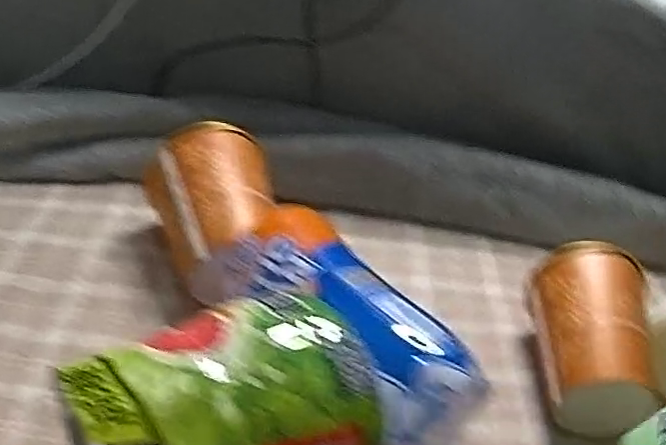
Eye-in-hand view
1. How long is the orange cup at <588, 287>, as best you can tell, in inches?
Somewhere around 4.1 inches.
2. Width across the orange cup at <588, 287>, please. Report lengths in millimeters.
56 millimeters
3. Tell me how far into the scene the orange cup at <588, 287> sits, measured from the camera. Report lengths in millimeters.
303 millimeters.
